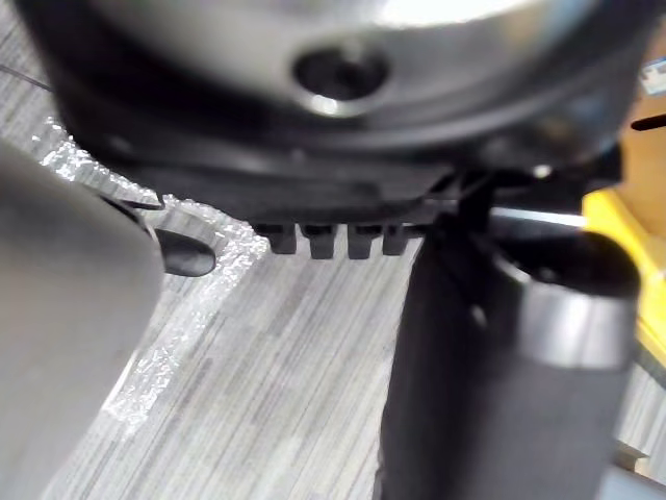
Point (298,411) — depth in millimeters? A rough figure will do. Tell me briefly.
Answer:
The camera is 645 millimetres from point (298,411).
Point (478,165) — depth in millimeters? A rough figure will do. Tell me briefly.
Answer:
The camera is 45 millimetres from point (478,165).
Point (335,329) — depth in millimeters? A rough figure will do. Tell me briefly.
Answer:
The camera is 650 millimetres from point (335,329).
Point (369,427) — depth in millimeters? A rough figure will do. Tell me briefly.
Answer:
The camera is 706 millimetres from point (369,427).
